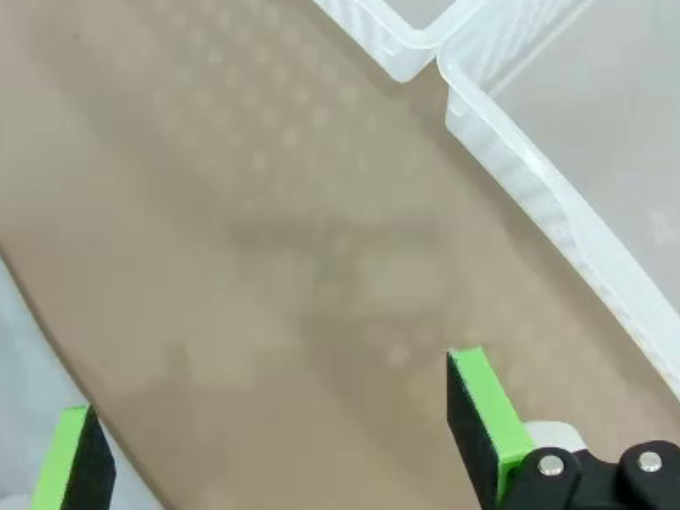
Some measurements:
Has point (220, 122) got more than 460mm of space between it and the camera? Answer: no
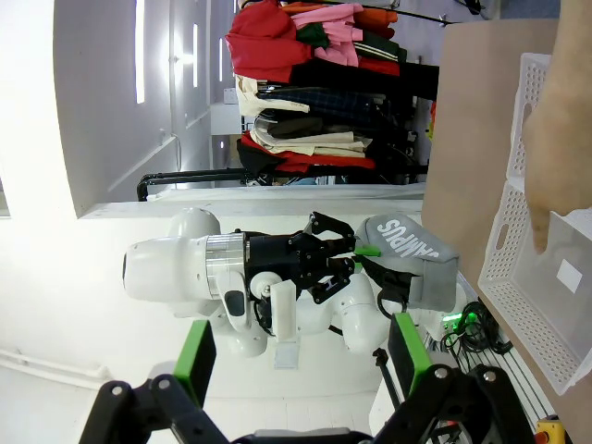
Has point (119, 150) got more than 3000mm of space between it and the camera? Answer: no
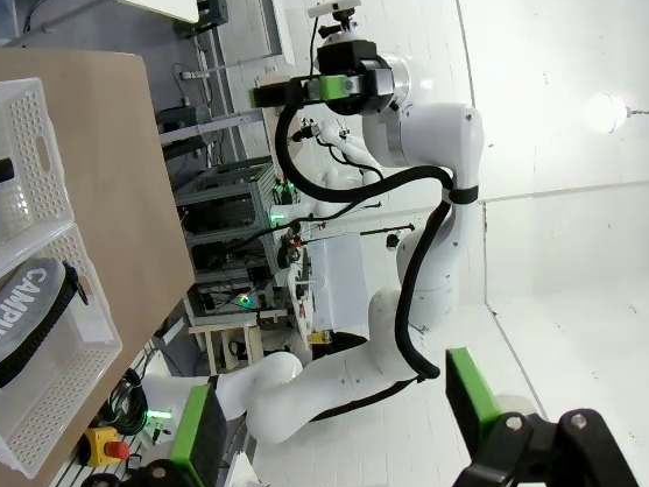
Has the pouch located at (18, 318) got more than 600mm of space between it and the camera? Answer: no
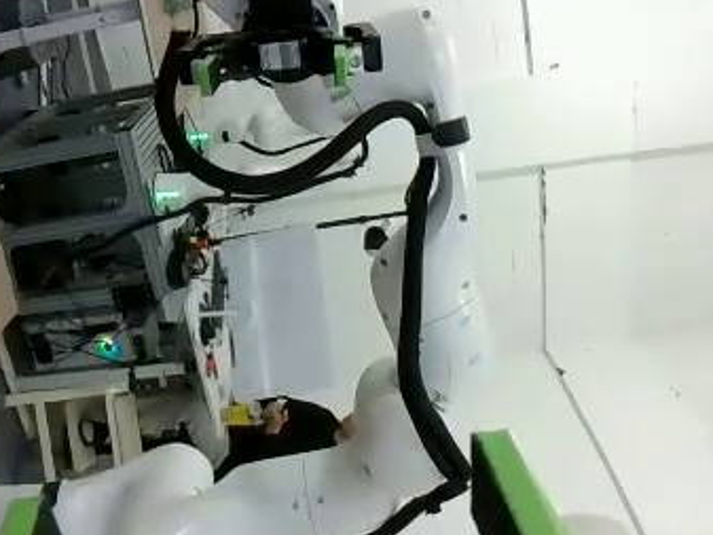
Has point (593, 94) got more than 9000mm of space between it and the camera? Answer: no
